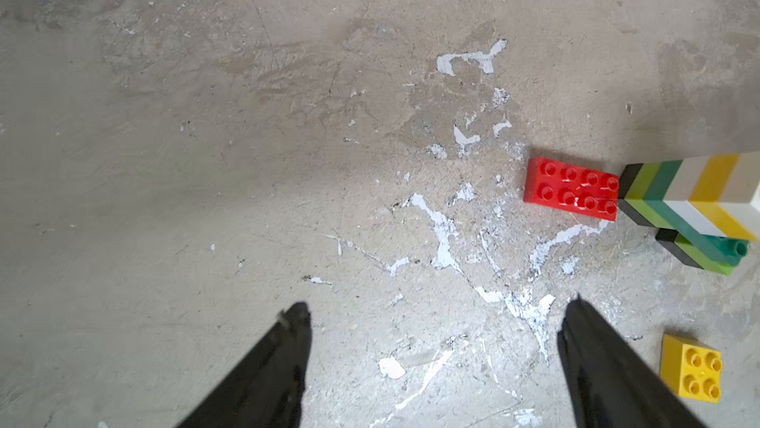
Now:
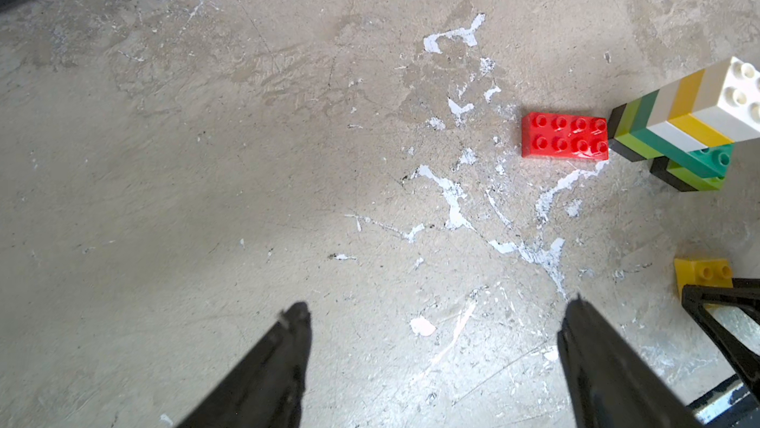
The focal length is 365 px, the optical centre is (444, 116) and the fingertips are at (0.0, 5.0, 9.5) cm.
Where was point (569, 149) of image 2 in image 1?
[575, 203]
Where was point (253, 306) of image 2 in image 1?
[214, 318]
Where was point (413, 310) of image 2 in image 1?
[384, 348]
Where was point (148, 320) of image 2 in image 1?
[100, 318]
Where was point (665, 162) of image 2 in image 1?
[674, 235]
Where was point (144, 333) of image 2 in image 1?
[94, 331]
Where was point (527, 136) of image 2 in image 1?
[532, 181]
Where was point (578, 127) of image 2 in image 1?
[588, 181]
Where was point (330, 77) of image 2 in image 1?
[332, 84]
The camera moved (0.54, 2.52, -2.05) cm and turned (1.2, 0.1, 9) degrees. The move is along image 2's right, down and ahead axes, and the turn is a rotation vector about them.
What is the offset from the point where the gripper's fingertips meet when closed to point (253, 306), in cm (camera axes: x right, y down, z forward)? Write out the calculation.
In image 1: (214, 318)
Lens distortion: small
Without the rotation = (214, 318) rotated by (-1.2, -0.1, -9) degrees = (246, 363)
Disparity in y = 363 − 306 = 57 px
Pixels from centre = 363 − 116 = 247 px
Depth = (focal length × move down − pixels from centre × move ahead) ÷ disparity = (365 × 2.52 − 247 × (-2.05)) ÷ 57 = (919.8 − (-506.35)) ÷ 57 = 1426.15 ÷ 57 = 25.0 cm
Right of the camera ≈ -13.1 cm
Down from the camera ≈ 12.2 cm
From the fingertips = (right, down, depth) − fingertips = (-13.1, 12.2, 25.0) − (0.0, 5.0, 9.5) = (-13.1, 7.2, 15.5) cm
Is that point where the fingertips would close? no
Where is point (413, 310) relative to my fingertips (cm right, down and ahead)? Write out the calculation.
In image 1: (384, 348)
Lens distortion: small
Without the rotation = (384, 348) rotated by (-1.2, -0.1, -9) degrees = (421, 366)
Disparity in y = 366 − 310 = 56 px
Pixels from centre = 366 − 116 = 250 px
Depth = (focal length × move down − pixels from centre × move ahead) ÷ disparity = (365 × 2.52 − 250 × (-2.05)) ÷ 56 = (919.8 − (-512.5)) ÷ 56 = 1432.3 ÷ 56 = 25.6 cm
Right of the camera ≈ -2.2 cm
Down from the camera ≈ 12.6 cm
From the fingertips = (right, down, depth) − fingertips = (-2.2, 12.6, 25.6) − (0.0, 5.0, 9.5) = (-2.2, 7.6, 16.1) cm
Is that point where the fingertips would close? no
